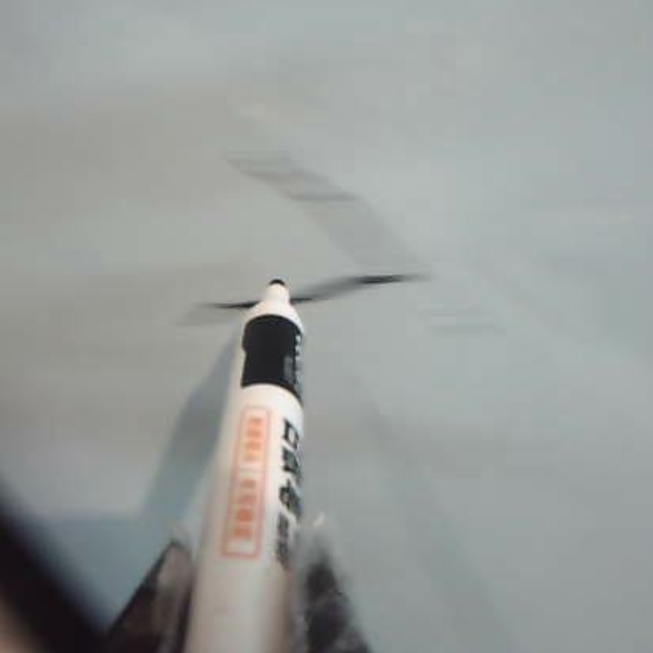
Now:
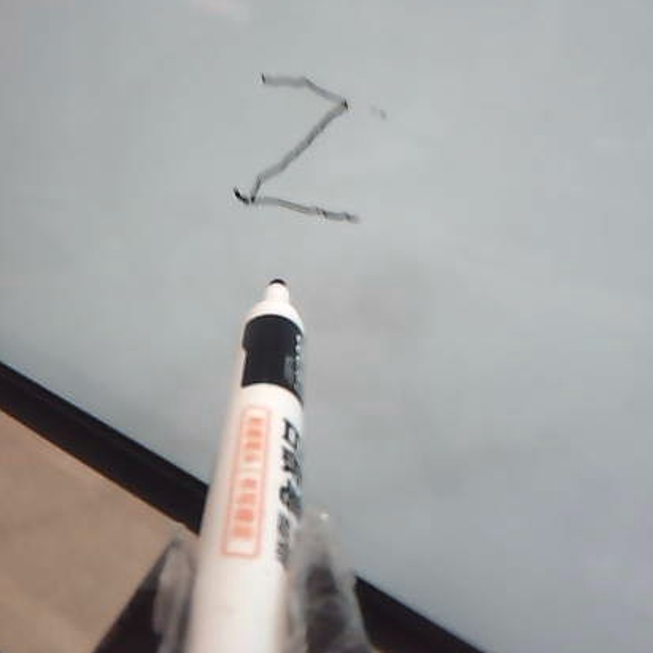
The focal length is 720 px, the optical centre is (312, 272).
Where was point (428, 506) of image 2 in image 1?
out of view
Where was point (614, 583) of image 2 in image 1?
out of view
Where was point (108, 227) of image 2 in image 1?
[8, 243]
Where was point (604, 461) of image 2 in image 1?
out of view
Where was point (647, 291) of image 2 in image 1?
out of view
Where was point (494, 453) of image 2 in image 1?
out of view
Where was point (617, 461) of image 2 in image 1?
out of view
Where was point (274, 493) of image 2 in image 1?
on the gripper
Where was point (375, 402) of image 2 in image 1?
out of view
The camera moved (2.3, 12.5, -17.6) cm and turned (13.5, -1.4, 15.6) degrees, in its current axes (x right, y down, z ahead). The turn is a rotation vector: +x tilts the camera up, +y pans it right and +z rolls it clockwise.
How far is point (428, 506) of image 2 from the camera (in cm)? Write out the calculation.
Same point in image 1: out of view, so can't triangulate
Depth ≈ 39.3 cm
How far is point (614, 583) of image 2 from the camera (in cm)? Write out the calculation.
Same point in image 1: out of view, so can't triangulate
Depth ≈ 34.8 cm
